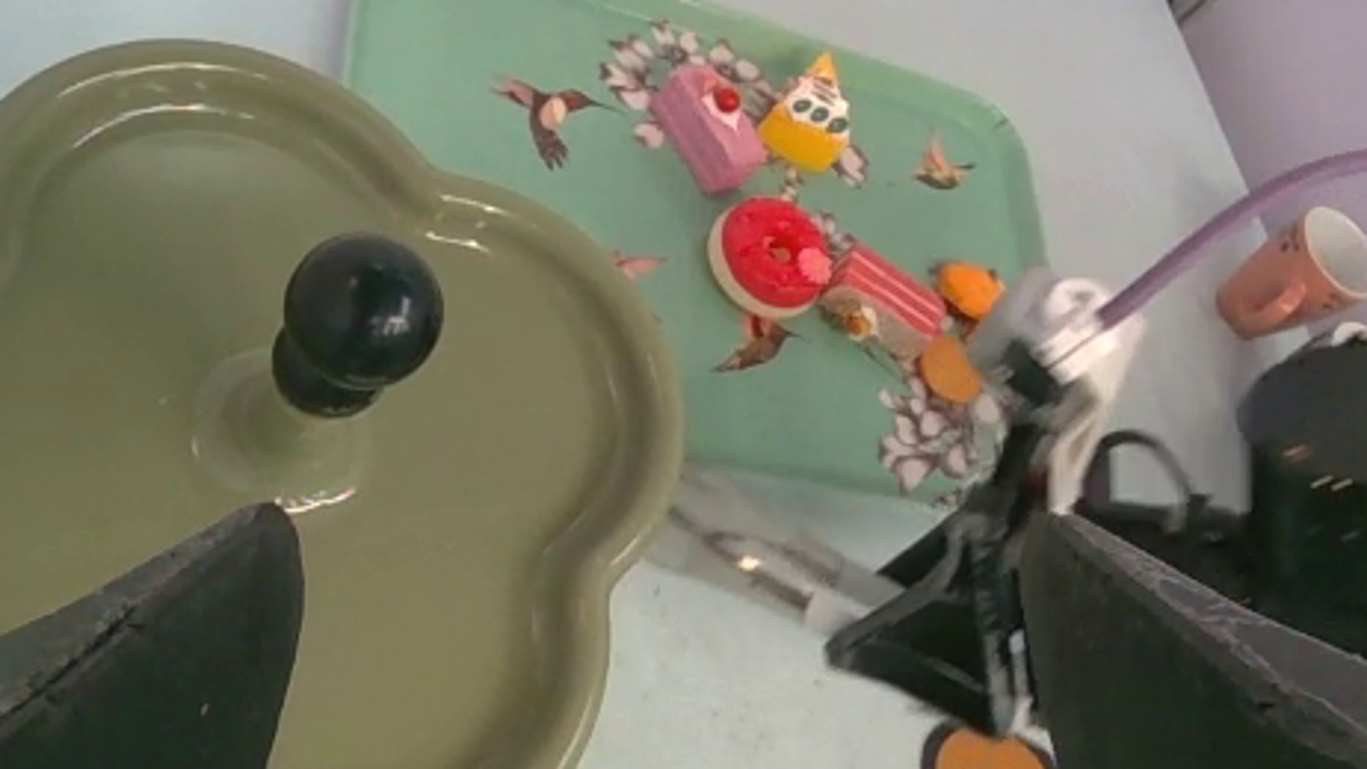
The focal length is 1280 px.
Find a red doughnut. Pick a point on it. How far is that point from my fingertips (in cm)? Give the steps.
Where the fingertips would meet: pixel (647, 539), depth: about 14.9 cm
Red doughnut: pixel (767, 252), depth: about 68.8 cm
Ahead = object depth - fingertip depth = 68.8 - 14.9 = 53.9 cm
Right of the fingertips: about 5.6 cm
Down from the fingertips: about -9.0 cm
Total distance = sqrt(ahead^2 + right^2 + down^2) = sqrt(53.9^2 + 5.6^2 + (-9.0)^2) = 54.9 cm
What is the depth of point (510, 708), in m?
0.29
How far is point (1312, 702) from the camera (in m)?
0.09
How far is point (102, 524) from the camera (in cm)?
26.1
